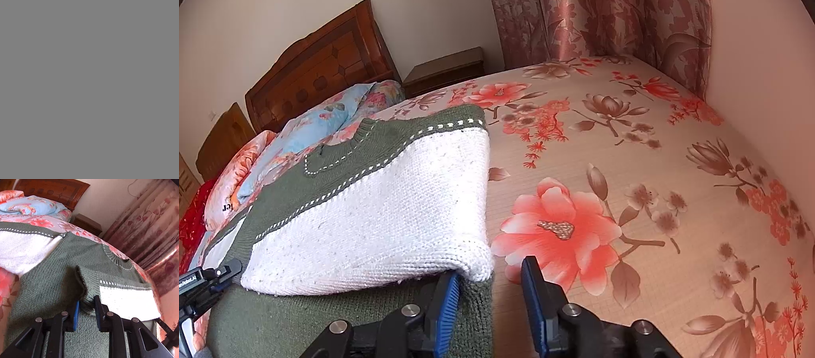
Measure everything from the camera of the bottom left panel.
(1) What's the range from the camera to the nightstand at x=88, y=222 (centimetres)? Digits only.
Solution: 115.7
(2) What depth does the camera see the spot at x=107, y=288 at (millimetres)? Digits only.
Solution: 161
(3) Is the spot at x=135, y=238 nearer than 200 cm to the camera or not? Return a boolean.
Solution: True
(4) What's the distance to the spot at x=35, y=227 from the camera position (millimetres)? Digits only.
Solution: 163
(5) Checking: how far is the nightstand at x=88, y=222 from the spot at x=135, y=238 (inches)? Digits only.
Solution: 28.9
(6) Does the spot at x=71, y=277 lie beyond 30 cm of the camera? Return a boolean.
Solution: False
